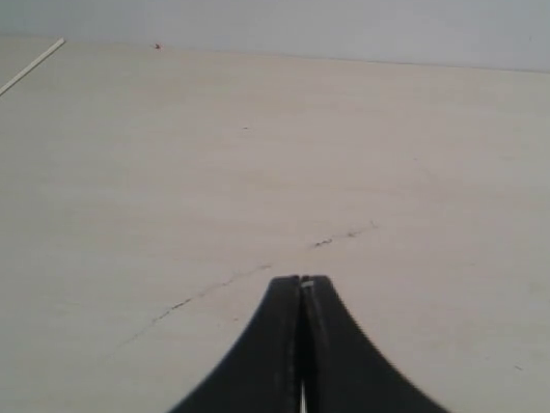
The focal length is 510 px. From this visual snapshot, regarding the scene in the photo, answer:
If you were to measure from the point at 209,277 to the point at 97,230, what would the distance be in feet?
0.325

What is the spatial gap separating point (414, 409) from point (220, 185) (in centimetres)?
37.6

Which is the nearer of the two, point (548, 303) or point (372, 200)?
point (548, 303)

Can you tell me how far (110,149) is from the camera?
473 millimetres

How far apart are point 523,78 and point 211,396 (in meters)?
0.655

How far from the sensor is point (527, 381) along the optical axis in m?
0.295

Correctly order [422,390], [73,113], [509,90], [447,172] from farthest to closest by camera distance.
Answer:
[509,90]
[73,113]
[447,172]
[422,390]

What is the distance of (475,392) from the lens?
0.950ft

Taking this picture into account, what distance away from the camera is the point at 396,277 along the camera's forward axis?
0.355 m

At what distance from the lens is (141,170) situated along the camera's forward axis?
44.9 cm

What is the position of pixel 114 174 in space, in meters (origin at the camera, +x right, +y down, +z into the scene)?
(-0.137, -0.027, 0.443)

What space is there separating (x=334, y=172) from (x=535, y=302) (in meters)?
0.189

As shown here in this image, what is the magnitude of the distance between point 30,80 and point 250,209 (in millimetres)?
338

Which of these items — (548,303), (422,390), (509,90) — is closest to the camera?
(422,390)

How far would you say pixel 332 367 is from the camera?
0.260ft

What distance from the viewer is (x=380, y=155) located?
0.475m

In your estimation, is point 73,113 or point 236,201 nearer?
point 236,201

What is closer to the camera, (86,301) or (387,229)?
(86,301)

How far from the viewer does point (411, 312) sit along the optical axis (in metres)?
0.332

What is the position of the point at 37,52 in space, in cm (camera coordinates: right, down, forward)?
(-29.1, -19.0, 63.6)

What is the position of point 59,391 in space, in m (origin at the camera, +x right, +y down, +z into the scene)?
(-0.116, 0.100, 0.291)

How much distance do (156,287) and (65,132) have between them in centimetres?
22.8

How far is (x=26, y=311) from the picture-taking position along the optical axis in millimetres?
333
